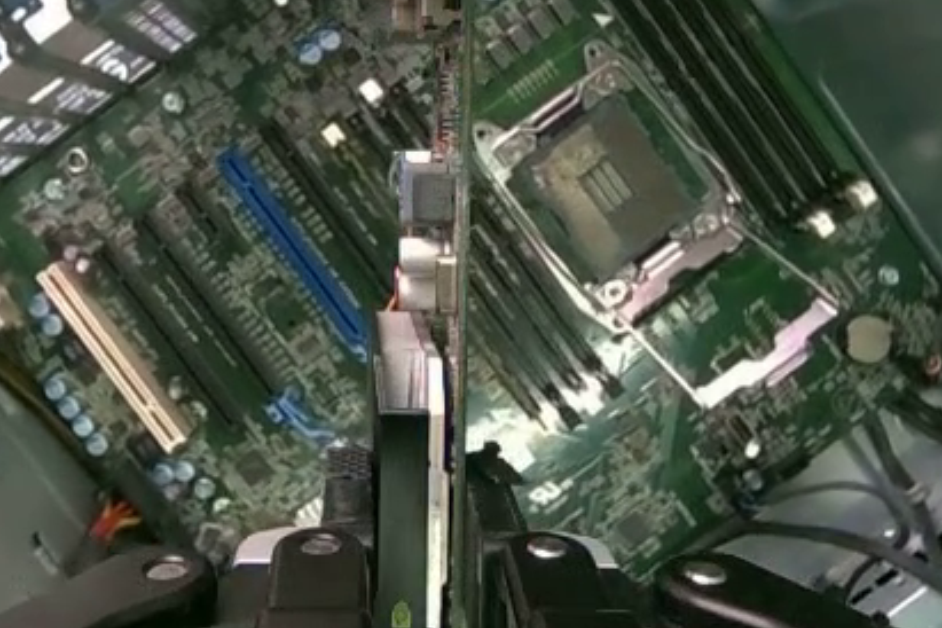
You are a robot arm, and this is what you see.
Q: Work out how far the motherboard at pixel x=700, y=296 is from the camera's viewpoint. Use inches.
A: 14.4 inches
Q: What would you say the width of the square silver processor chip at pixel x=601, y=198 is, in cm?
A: 5.5 centimeters
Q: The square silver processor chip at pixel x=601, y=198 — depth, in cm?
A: 36.3 centimeters
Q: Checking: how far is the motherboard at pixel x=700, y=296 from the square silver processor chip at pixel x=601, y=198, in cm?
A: 5.7 centimeters
